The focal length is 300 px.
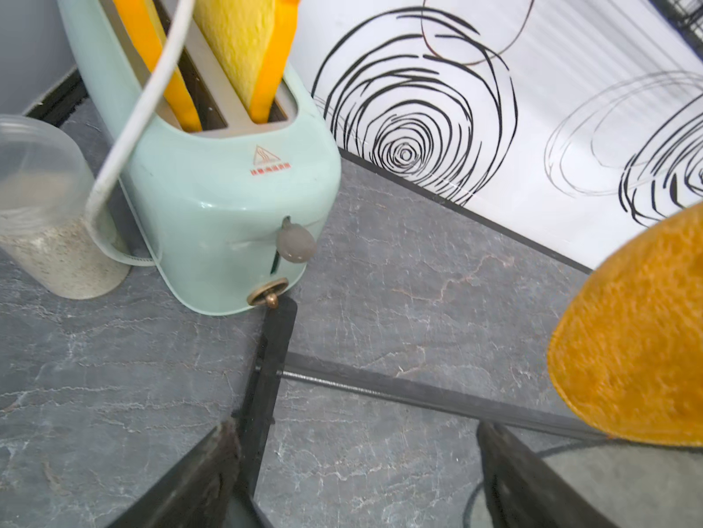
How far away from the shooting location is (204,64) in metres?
0.20

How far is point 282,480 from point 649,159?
63.3 centimetres

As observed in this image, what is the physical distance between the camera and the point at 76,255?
0.21 meters

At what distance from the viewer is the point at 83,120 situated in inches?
12.42

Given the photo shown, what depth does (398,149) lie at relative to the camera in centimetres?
47.4

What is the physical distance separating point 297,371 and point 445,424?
0.18 m

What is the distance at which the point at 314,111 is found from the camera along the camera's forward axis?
212 millimetres

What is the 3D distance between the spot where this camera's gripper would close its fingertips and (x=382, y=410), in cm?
23.8

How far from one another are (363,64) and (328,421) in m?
0.40

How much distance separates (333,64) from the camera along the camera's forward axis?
389mm

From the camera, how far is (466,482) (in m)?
0.31

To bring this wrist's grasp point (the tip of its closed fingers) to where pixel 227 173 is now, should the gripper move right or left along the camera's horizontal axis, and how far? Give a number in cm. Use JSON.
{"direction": "left", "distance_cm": 7.1}

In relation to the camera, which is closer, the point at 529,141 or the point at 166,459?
the point at 166,459

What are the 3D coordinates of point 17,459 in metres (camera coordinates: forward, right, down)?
(0.204, -0.230, 0.125)

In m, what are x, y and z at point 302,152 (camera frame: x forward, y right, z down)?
(0.192, -0.032, -0.067)

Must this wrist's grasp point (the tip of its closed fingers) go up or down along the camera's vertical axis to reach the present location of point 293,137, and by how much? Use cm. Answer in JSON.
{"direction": "up", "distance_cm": 12.9}

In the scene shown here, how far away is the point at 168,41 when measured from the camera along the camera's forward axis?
0.15 metres

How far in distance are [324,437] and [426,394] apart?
0.13 m

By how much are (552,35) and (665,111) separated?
0.20 meters

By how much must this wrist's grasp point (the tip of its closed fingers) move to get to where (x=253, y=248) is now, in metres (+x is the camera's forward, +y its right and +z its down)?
(0.104, -0.067, -0.061)

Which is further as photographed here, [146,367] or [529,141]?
[529,141]

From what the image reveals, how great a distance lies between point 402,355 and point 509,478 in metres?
0.28

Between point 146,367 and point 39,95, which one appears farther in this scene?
point 39,95

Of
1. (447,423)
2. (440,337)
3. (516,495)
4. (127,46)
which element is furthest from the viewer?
(440,337)

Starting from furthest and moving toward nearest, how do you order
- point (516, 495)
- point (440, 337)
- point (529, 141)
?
point (529, 141) > point (440, 337) > point (516, 495)

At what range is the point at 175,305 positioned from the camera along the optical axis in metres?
0.28

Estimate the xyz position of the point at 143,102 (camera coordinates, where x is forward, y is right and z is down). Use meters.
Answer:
(0.153, -0.106, -0.077)
